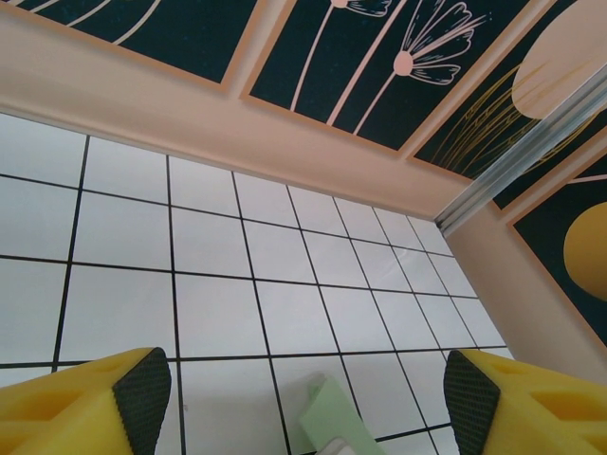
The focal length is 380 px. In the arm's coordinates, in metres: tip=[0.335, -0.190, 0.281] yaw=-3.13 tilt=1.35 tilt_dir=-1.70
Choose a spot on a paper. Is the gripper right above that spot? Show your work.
Paper: at (337, 417)
Where the gripper would land: below the picture
Gap right in the picture: about 0.202 m
Gap up in the picture: about 0.120 m
Picture right, in the arm's axes = (cos(yaw), sin(yaw)) = (cos(-3.13), sin(-3.13)) = (-1.000, -0.012)
Picture up, in the arm's axes = (-sin(yaw), cos(yaw)) = (0.012, -1.000)
Move = gap right * picture right + gap up * picture up = 0.202 * (-1.000, -0.012) + 0.120 * (0.012, -1.000) = (-0.201, -0.122) m
Target = tip + move = (0.335, -0.190) + (-0.201, -0.122) = (0.134, -0.312) m
Distance to move = sqrt((-0.201)^2 + (-0.122)^2) = 0.235 m
Lined up (within 0.02 m)? 0.235 >= 0.02, so no
